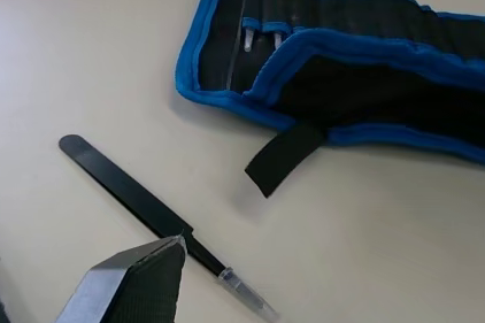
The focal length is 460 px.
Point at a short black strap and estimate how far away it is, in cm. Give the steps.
Position in the image: (281, 156)
Opposite edges: (271, 140), (296, 166)
Apparent span = √((296 − 271)² + (166 − 140)²) = 36 px
Actual span ≈ 1.6 cm
Distance from the camera = focal length × actual span ÷ apparent span = 460 × 1.6 ÷ 36 = 20.4 cm
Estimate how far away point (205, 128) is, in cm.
20.2
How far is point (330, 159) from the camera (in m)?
0.207
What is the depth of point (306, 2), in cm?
28.5
